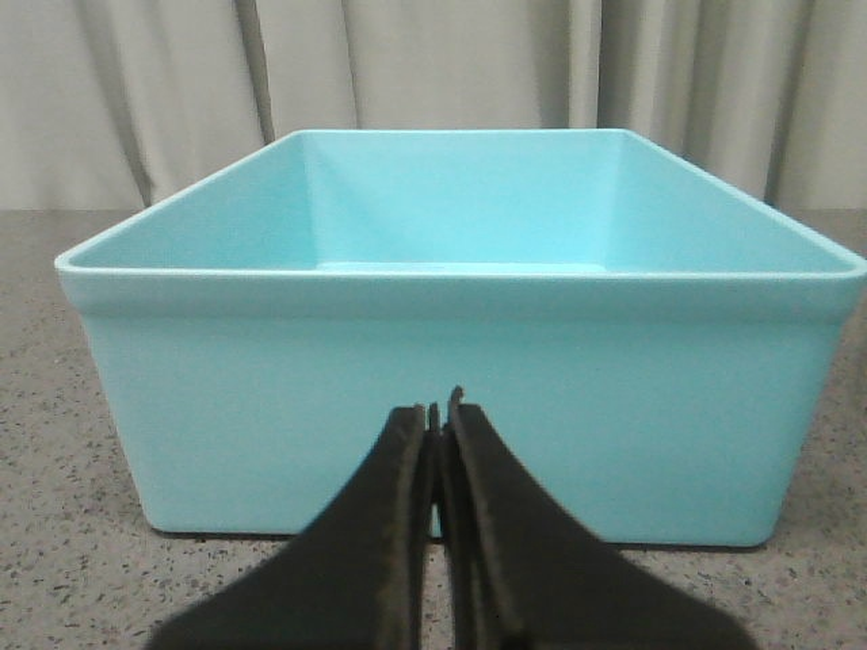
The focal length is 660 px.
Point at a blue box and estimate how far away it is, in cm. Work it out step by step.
Pixel: (640, 321)
Edges: (84, 323), (836, 341)
Apparent size = √((836 − 84)² + (341 − 323)²) = 752 px
Actual size ≈ 21.7 cm
Distance from the camera = focal length × actual size / apparent size = 660 × 21.7 / 752 = 19.0 cm
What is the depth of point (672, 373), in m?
0.194
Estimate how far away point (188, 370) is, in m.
0.202
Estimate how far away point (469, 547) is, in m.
0.088
